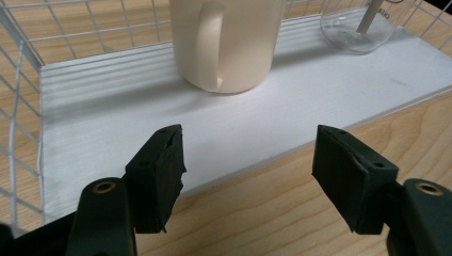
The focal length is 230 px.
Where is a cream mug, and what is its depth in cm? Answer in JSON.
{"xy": [226, 43], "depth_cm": 14.8}
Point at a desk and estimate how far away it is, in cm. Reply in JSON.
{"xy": [373, 132], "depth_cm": 20.1}
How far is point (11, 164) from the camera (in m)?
0.118
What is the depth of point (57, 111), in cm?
16.7
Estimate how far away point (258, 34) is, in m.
0.151
